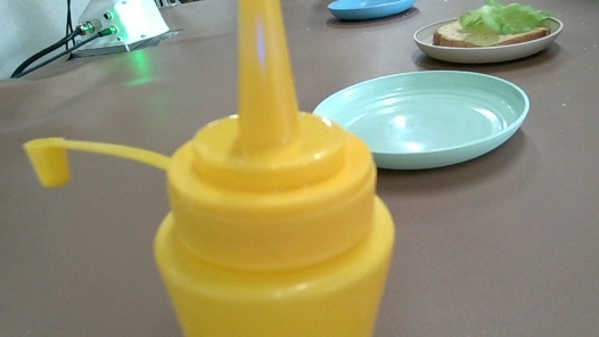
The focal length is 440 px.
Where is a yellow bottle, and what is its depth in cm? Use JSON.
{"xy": [273, 241], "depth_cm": 6.5}
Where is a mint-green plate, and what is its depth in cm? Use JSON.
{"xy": [428, 118], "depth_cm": 43.2}
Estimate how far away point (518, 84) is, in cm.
49.1
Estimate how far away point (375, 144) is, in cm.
40.1
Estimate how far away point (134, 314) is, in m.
0.266
